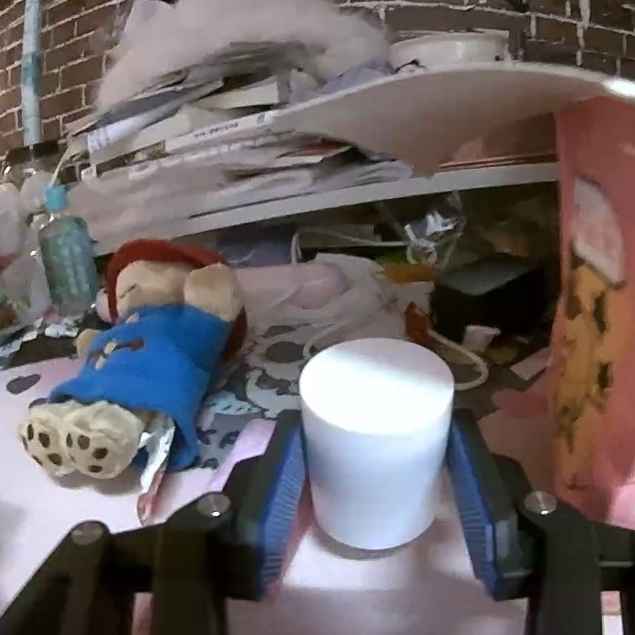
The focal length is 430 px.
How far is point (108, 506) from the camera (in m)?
0.143
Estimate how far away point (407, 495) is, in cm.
10.1
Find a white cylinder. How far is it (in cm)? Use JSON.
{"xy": [374, 438], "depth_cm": 9.0}
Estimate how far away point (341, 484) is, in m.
0.101
